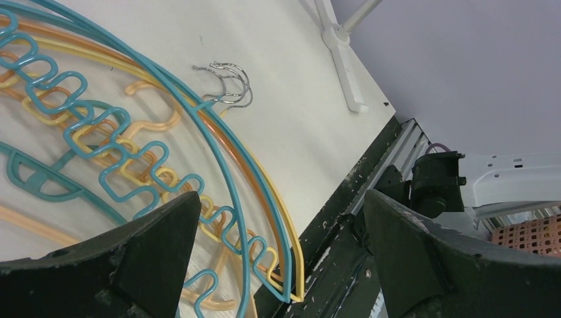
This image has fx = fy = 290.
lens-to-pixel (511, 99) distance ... 23 inches
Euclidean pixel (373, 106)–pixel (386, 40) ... 7 inches
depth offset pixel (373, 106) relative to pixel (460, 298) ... 22 inches
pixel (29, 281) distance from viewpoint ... 2 inches
